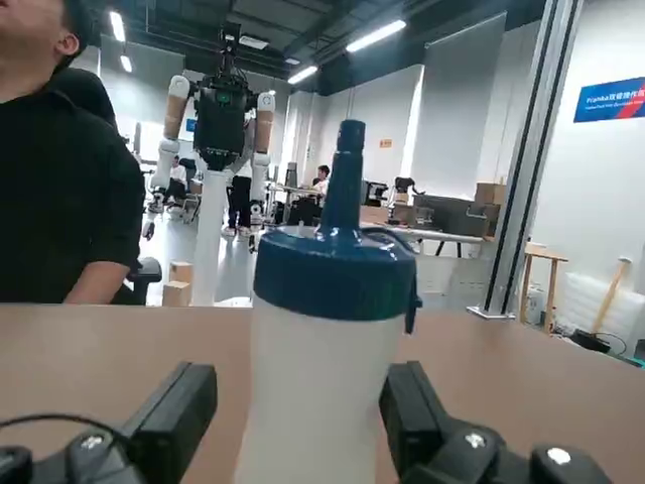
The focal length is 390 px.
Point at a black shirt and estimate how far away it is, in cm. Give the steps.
Pixel: (73, 194)
Endpoints: (72, 104), (72, 286)
Apparent size = 286 - 104 = 182 px
Physical size ~ 38.2 cm
Distance from the camera = focal length * physical size / apparent size = 390 * 38.2 / 182 = 81.9 cm
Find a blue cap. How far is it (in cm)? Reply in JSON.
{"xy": [344, 272], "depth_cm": 10.0}
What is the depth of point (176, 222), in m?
6.030
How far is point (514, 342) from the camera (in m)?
0.552
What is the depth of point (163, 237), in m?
4.649
